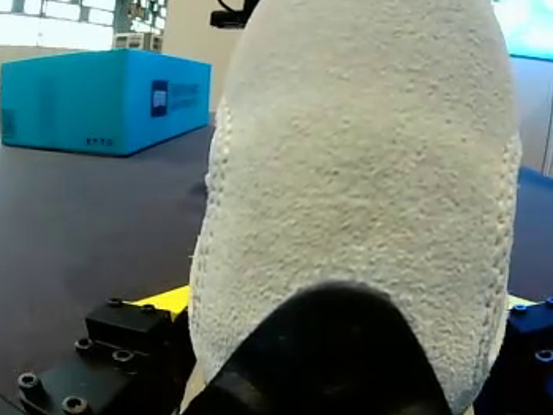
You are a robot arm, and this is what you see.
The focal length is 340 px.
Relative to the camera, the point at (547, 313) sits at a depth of 0.061 metres.
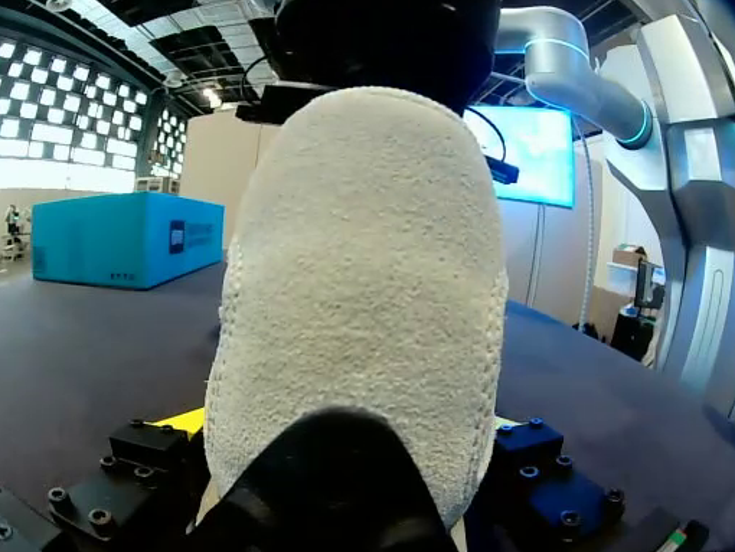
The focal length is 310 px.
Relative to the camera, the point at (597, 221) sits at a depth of 2.296 metres.
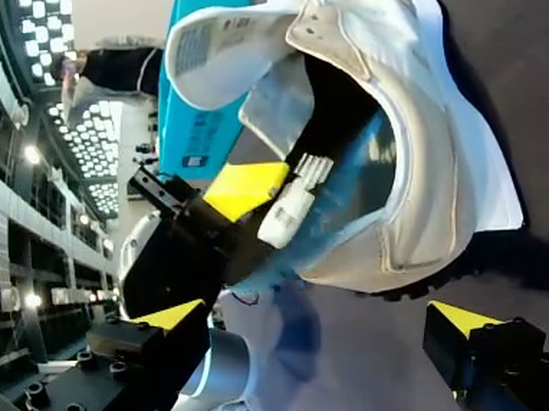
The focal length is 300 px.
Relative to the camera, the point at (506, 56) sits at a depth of 0.122 metres.
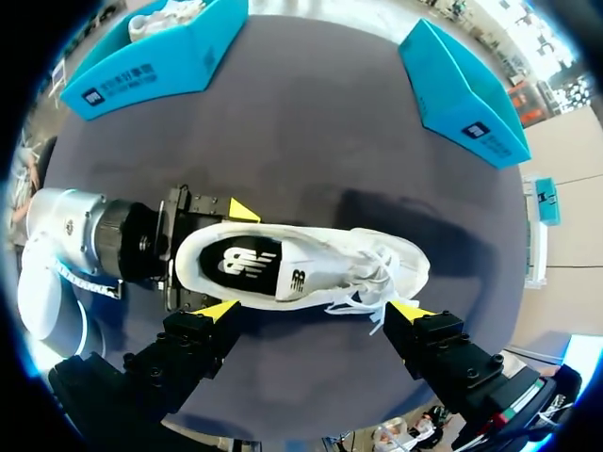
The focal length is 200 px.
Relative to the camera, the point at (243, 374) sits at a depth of 0.221 metres.
